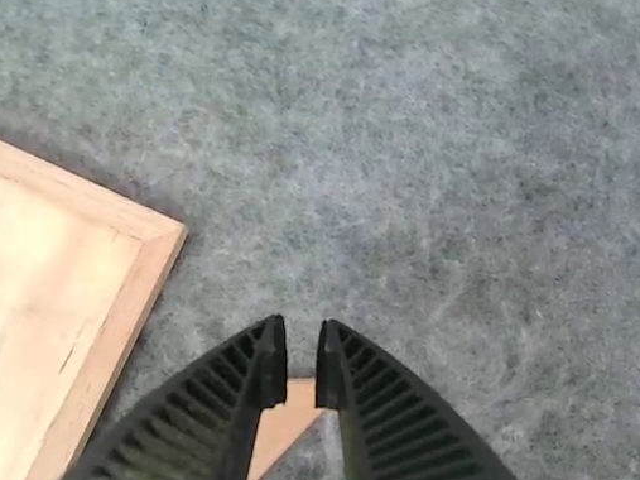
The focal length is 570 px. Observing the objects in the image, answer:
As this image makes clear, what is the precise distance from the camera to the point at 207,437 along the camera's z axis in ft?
0.299

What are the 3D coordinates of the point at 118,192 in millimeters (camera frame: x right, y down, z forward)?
(-67, -16, 190)

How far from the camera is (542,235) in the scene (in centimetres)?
19.9

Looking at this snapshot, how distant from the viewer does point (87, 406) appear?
178mm

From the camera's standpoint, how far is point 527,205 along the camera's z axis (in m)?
0.200

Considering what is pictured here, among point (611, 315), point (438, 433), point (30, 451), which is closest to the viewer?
point (438, 433)

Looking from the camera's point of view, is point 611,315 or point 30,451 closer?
point 30,451

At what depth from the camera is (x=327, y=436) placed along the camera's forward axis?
185 millimetres

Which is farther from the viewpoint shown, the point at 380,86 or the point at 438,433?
the point at 380,86

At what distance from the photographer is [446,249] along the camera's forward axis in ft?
0.642

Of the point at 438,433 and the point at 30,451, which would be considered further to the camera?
the point at 30,451

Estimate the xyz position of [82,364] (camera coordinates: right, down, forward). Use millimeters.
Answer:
(-75, 39, 181)

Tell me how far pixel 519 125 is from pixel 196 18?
0.120 meters

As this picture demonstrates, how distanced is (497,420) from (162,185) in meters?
0.137

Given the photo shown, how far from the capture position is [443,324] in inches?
7.56

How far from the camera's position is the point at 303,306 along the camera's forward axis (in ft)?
0.623

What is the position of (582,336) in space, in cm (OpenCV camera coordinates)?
(9.1, 3.3, 19.5)

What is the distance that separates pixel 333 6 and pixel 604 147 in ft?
0.359

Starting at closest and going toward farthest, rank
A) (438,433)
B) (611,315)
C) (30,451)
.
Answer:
(438,433) → (30,451) → (611,315)

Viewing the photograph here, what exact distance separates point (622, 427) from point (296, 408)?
11.2cm

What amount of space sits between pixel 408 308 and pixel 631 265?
0.269 feet

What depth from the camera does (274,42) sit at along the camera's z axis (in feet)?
0.661
